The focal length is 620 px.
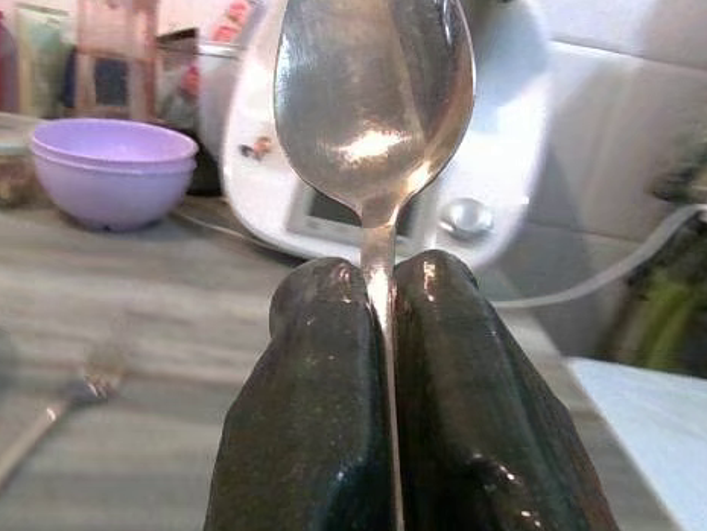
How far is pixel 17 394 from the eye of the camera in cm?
28.6

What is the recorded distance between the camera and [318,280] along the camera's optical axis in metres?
0.087

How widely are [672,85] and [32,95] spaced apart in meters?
0.791

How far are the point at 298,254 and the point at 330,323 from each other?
44.8cm

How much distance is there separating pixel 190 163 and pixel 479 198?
0.254 metres

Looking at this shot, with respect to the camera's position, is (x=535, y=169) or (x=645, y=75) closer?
(x=535, y=169)

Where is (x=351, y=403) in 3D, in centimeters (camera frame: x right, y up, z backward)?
(0.0, -1.4, -6.2)

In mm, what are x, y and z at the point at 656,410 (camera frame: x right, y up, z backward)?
(207, -99, -427)

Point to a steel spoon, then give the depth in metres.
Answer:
(371, 50), 0.120 metres

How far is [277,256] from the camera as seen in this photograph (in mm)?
547

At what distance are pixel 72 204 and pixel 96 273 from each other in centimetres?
9.4

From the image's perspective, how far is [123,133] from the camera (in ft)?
1.905

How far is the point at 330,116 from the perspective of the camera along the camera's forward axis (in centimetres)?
12.2

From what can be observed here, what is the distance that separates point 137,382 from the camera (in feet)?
1.042

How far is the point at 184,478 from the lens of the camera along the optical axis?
25.7 cm

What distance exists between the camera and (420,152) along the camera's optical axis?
11.6cm

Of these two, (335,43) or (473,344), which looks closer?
(473,344)

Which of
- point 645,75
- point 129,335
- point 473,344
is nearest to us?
point 473,344
